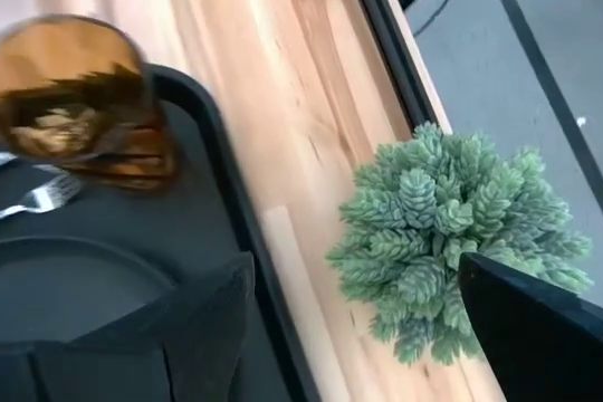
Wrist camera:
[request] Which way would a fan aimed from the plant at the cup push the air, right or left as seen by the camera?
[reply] left
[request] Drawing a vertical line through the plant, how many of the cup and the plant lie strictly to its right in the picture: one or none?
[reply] none
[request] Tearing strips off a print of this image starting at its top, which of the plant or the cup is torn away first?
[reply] the cup
